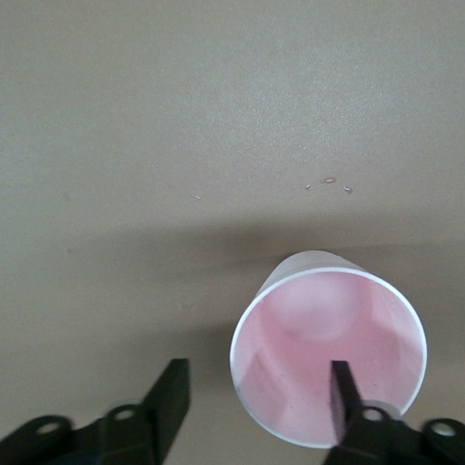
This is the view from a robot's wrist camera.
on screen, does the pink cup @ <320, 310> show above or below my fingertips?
above
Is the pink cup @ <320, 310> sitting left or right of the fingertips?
right
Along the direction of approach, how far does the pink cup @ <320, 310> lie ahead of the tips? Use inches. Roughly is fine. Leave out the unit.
2
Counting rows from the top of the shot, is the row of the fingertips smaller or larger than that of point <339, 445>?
smaller
